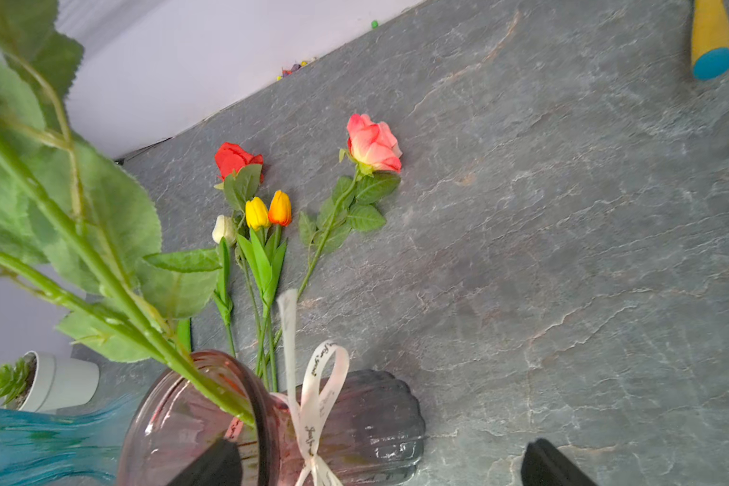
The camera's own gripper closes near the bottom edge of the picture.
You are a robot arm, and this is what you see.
> Q: lateral offset of the yellow tulip at (278, 213) from the end effector's fingertips.
[A] left 5.6 in
[B] right 5.6 in
A
> How far in front of the tool tip does the yellow tulip at (278, 213) sit along the tool axis, ignoring sideways offset?
[A] 9.4 in
[B] 14.6 in
B
